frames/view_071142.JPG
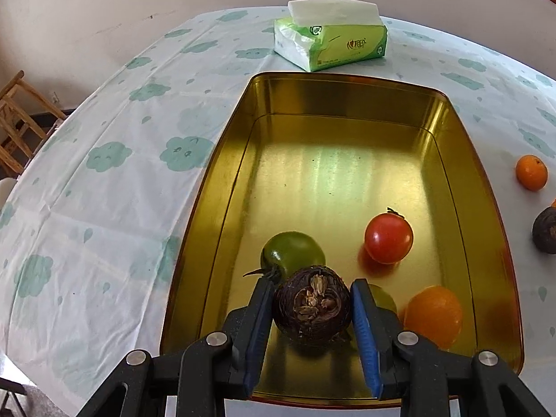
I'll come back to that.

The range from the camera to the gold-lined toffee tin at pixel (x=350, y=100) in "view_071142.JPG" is 24 cm.
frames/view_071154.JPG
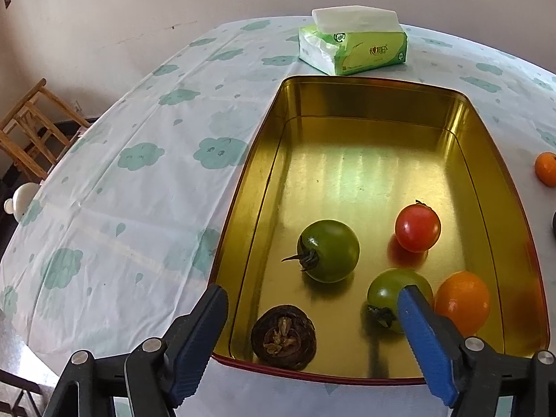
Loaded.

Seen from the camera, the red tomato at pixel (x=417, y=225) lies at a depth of 16 cm.
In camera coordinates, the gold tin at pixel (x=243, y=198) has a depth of 16 cm.
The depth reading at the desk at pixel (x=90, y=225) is 20 cm.
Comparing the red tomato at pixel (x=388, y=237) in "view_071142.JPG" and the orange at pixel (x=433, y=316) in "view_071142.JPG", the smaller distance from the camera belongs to the orange.
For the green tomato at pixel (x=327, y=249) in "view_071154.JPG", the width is 4 cm.
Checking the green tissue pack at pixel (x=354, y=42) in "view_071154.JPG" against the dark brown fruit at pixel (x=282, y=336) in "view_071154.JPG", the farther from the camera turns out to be the green tissue pack.
